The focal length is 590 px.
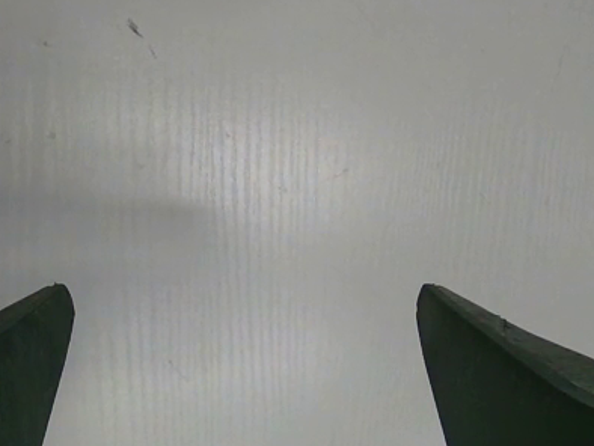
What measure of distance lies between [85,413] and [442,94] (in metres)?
0.205

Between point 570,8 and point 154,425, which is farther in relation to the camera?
point 570,8

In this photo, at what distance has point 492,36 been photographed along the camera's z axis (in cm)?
27.6

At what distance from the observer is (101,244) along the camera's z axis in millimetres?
223

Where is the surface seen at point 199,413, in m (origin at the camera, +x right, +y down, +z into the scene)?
(-0.042, 0.082, 0.250)

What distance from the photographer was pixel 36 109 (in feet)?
0.679

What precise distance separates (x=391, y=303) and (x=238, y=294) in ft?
0.243

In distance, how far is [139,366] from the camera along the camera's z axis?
23.6cm

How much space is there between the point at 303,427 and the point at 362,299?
64 mm

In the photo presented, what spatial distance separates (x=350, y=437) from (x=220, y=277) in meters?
0.104

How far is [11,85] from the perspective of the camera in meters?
0.203

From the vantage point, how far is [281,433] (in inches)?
10.46

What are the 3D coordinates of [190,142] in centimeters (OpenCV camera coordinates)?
(-4.2, -3.2, 23.0)

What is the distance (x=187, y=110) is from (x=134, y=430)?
133mm

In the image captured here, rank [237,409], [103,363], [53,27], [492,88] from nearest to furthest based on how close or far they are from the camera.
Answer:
[53,27] < [103,363] < [237,409] < [492,88]

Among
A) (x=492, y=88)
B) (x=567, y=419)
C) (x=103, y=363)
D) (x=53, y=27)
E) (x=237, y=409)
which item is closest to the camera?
(x=567, y=419)

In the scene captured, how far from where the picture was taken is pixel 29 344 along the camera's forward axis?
0.384 feet

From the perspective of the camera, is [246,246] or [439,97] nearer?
[246,246]

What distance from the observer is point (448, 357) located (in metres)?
0.130

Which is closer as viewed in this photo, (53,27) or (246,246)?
(53,27)

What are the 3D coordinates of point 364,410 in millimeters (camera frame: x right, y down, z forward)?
(31, 89, 281)

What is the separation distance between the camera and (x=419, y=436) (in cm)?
29.6

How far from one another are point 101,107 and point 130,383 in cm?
11.1
